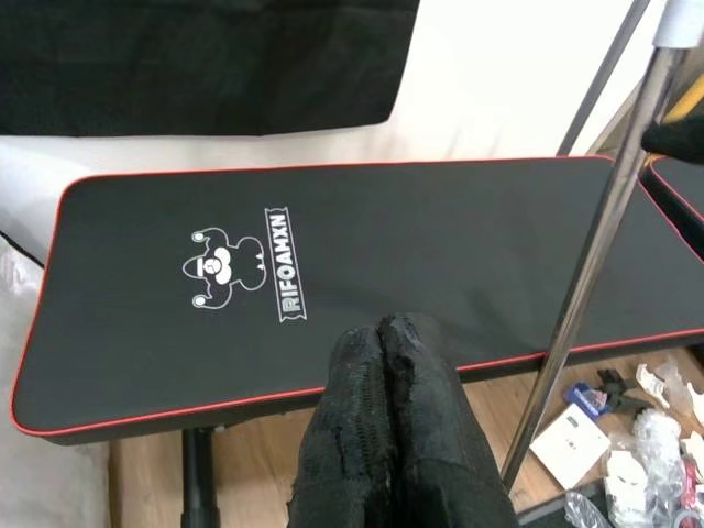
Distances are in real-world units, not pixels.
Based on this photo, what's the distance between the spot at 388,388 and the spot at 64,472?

approximately 25.9 in

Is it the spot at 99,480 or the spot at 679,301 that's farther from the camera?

the spot at 99,480

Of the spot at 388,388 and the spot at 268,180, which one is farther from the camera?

the spot at 268,180

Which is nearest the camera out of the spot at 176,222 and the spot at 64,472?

the spot at 176,222

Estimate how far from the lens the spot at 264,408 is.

approximately 14.4 in

